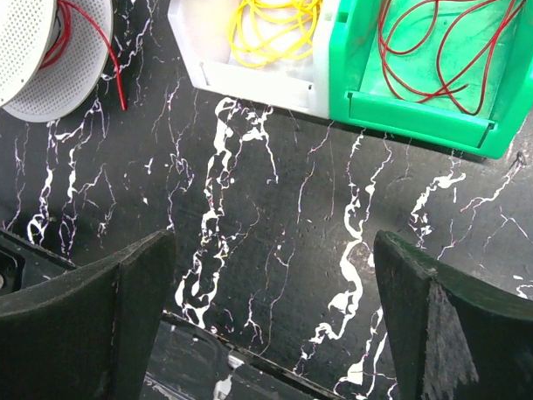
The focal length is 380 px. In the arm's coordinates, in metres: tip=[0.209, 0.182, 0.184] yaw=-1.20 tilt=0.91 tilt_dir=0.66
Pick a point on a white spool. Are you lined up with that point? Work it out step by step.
White spool: at (0, 32)
Where the gripper would land if lowered vertically: (353, 212)
Offset right in the image ~ -0.300 m
Offset up in the image ~ 0.162 m
Image right, in the arm's axes = (cos(yaw), sin(yaw)) = (cos(-1.20), sin(-1.20)) = (0.362, -0.932)
Image up, in the arm's axes = (-sin(yaw), cos(yaw)) = (0.932, 0.362)
Move = offset right * image right + offset up * image up = -0.300 * (0.362, -0.932) + 0.162 * (0.932, 0.362) = (0.042, 0.338) m
New position = tip + move = (0.209, 0.182) + (0.042, 0.338) = (0.251, 0.520) m
Length of the move = sqrt(0.042**2 + 0.338**2) = 0.341 m
Lined up (within 0.02 m)? 0.341 >= 0.02, so no
